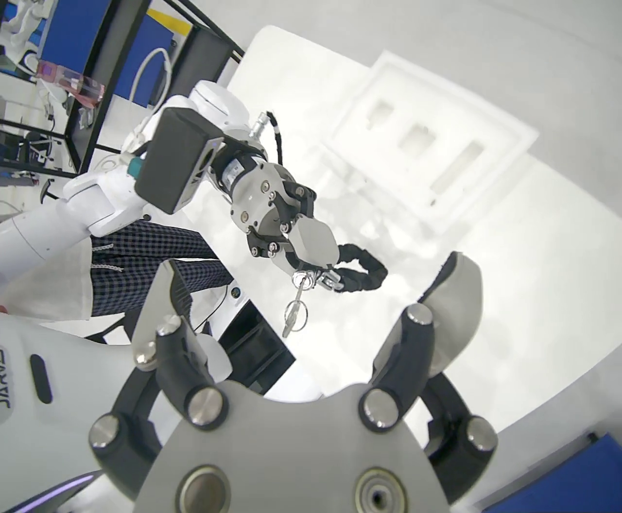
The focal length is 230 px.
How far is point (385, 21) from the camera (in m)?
1.054
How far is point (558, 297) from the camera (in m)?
0.333
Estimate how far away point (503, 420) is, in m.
0.361
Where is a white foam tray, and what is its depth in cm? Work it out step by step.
Position in the image: (426, 139)
Opposite edges: (386, 191), (464, 89)
Span in pixels = √((464 − 386)² + (191 − 89)²) = 128 px
Physical span ≈ 20.5 cm
Depth = focal length × physical span ÷ span in pixels = 230 × 20.5 ÷ 128 = 36.8 cm
